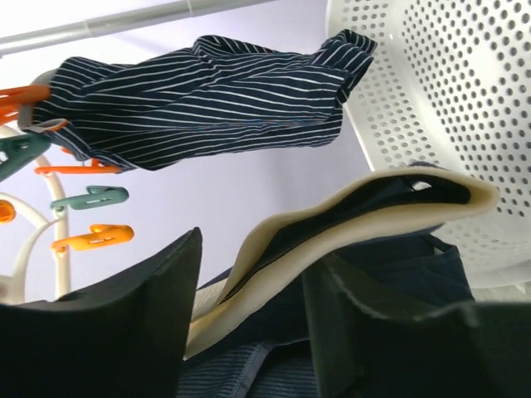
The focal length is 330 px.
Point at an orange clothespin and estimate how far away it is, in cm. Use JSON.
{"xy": [104, 235], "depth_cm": 29.7}
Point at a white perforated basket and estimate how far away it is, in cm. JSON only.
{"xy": [441, 99], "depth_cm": 35.7}
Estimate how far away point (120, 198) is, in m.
0.32
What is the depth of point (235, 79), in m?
0.24
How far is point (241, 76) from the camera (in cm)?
24.0
